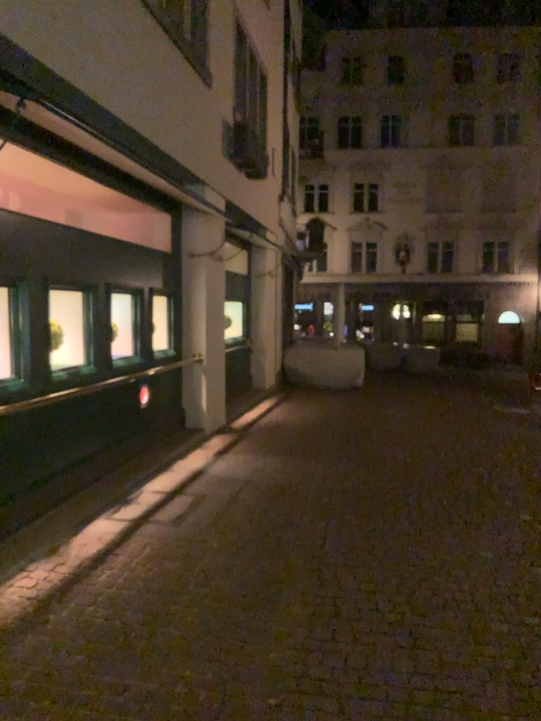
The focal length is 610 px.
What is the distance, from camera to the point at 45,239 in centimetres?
436

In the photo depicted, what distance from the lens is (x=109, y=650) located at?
110 inches

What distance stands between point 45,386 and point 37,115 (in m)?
1.89

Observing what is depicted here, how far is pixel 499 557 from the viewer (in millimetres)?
3992

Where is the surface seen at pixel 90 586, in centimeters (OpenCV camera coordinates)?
(-100, 130, 338)

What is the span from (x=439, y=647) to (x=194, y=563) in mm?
1524

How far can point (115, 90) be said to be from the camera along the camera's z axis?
464 centimetres

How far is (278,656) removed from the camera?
282 cm

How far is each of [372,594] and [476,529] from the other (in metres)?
1.44

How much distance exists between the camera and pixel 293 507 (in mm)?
4820

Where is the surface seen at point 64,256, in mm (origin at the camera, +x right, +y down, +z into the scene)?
(-1575, -742, 4672)

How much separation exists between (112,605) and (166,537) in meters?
0.91

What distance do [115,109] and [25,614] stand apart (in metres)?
3.56

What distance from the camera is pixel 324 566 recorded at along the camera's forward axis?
3.78 m

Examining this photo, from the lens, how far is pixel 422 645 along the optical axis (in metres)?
2.92

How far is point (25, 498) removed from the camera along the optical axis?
4.18m

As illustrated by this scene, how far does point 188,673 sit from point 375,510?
2495 mm

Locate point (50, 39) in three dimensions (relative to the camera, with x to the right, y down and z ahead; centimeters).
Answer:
(-138, -198, 382)
